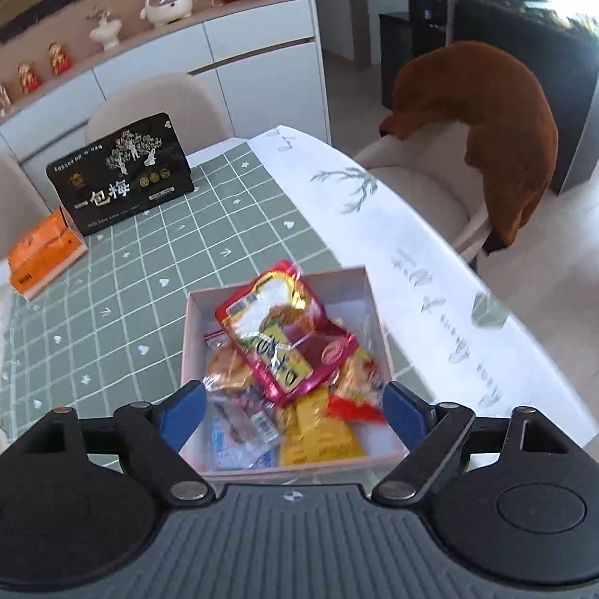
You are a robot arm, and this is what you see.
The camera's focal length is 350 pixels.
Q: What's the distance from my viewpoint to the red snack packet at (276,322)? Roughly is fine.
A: 350 millimeters
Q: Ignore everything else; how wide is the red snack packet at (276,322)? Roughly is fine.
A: 95 millimeters
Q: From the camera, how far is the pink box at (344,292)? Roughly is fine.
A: 397 millimeters
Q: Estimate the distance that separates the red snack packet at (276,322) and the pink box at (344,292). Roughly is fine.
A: 94 millimeters
